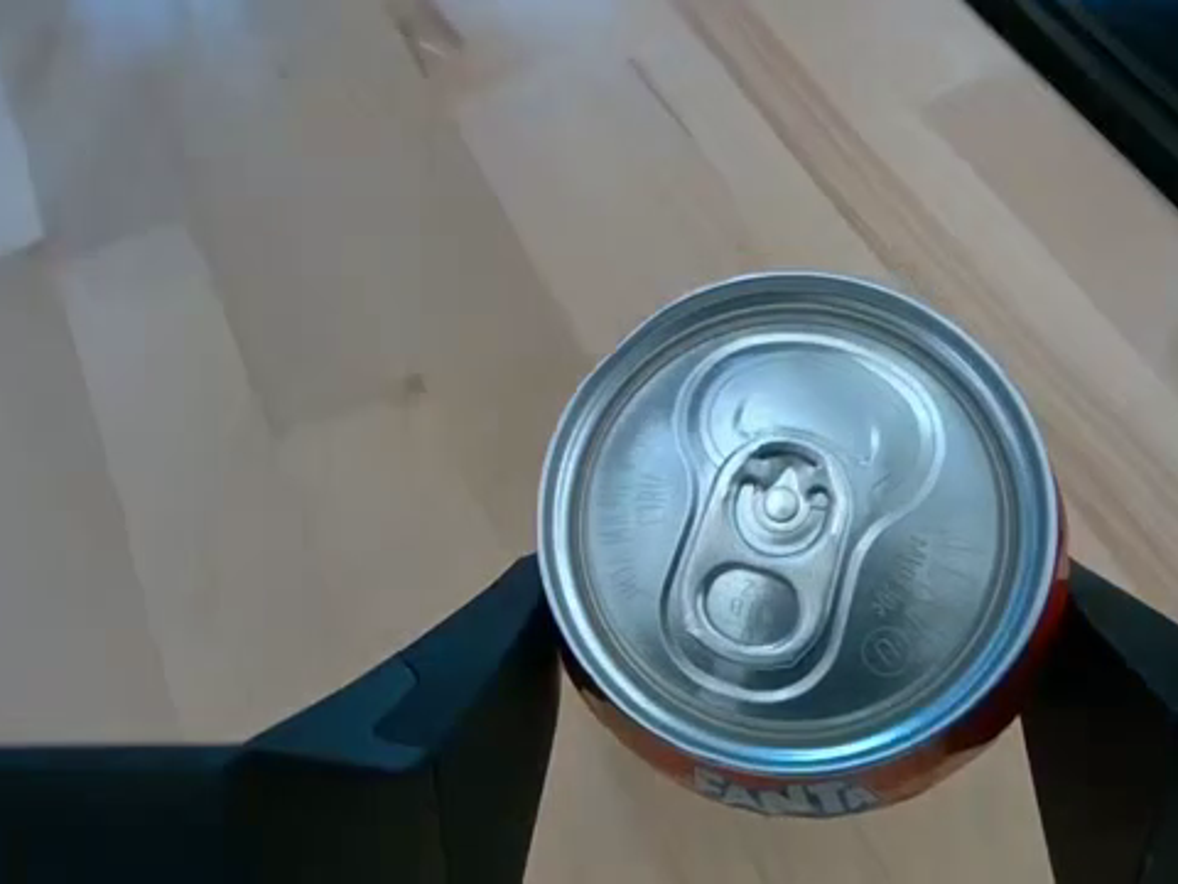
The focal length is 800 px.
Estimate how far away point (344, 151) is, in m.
0.276
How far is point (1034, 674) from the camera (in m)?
0.076
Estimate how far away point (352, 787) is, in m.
0.046
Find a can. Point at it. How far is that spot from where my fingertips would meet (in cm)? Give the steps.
Where the fingertips would meet: pixel (736, 589), depth ≈ 11.0 cm
Can: pixel (806, 566), depth ≈ 8.2 cm
Forward = object depth - fingertip depth = 8.2 - 11.0 = -2.8 cm
Right of the fingertips ≈ 0.5 cm
Down from the fingertips ≈ -0.7 cm
Total distance = √(forward² + right² + down²) = √((-2.8)² + 0.5² + (-0.7)²) = 2.9 cm
